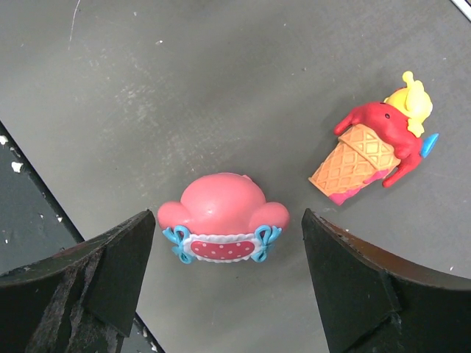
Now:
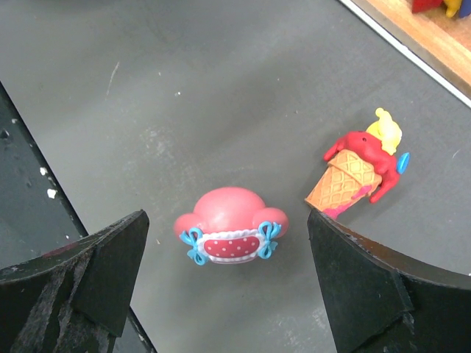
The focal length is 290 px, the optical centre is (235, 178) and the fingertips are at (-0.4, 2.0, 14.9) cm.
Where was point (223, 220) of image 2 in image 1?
[214, 220]
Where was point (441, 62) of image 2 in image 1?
out of view
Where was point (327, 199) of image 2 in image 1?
[335, 182]
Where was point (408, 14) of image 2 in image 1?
out of view
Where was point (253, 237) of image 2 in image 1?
[248, 242]
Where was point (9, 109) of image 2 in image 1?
out of view
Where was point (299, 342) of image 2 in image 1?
[293, 320]
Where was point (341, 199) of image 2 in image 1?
[351, 183]
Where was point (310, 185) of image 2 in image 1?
[315, 161]
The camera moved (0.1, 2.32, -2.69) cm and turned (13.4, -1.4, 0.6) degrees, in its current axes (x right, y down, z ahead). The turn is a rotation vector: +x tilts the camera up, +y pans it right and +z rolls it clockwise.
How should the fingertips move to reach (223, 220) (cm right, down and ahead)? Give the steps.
Match in image 1: (214, 220)
Lens distortion: small
With the camera's turn undone = (214, 220) rotated by (-13.4, 1.4, -0.6) degrees = (221, 293)
Parallax in y = 293 − 220 = 73 px
Pixels from centre = 293 − 178 = 115 px
Depth = (focal length × move down − pixels from centre × move ahead) / parallax = (290 × 2.32 − 115 × (-2.69)) / 73 = (672.8 − (-309.35)) / 73 = 982.15 / 73 = 13.5 cm
Right of the camera = (x − centre x) × depth / focal length = (223 − 235) × 13.5 / 290 = -0.6 cm
Down from the camera = (y − centre y) × depth / focal length = (220 − 178) × 13.5 / 290 = 2.0 cm
Offset = (right, down, depth) − fingertips = (-0.6, 2.0, 13.5) − (-0.4, 2.0, 14.9) = (-0.2, 0.0, -1.4) cm
If I closed now, would that point be between the fingertips? maybe
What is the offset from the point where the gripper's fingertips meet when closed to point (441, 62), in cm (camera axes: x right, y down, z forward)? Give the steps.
Match in image 1: out of view, so can't triangulate
Estimated depth ≈ 19.5 cm
Right of the camera ≈ 14.1 cm
Down from the camera ≈ -7.9 cm
Offset = (right, down, depth) − fingertips = (14.1, -7.9, 19.5) − (-0.4, 2.0, 14.9) = (14.5, -9.9, 4.6) cm
If I closed now, would that point be between the fingertips? no
